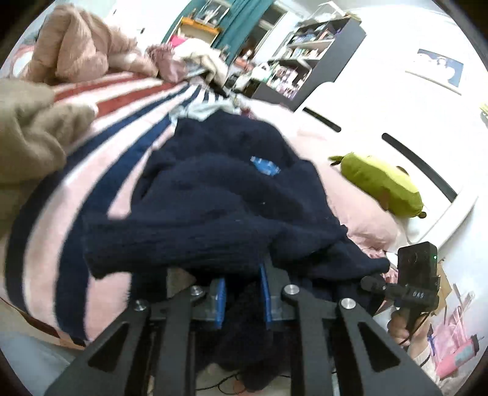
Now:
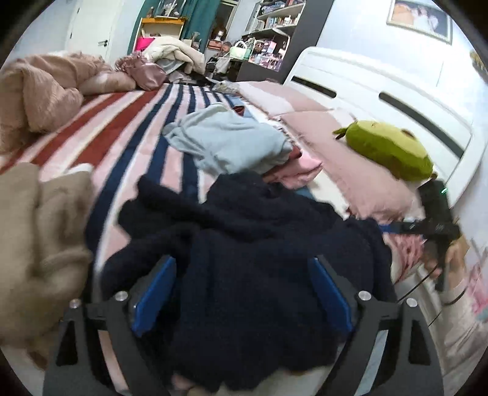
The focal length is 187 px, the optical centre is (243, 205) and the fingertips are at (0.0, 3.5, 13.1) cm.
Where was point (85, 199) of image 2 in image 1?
[82, 122]
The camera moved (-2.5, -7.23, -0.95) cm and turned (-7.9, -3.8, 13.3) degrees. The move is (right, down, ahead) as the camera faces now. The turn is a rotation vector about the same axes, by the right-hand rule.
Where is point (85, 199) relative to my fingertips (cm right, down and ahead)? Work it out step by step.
Same point in image 1: (82, 122)
Lens distortion: too large to triangulate
Depth by eye ≈ 16.7 cm
Right of the camera ≈ -19.3 cm
Down from the camera ≈ -0.7 cm
Offset = (right, down, depth) - fingertips = (-19.3, -0.7, 16.7) - (0.0, 3.5, 13.1) = (-19.3, -4.2, 3.6) cm
Between the fingers? no
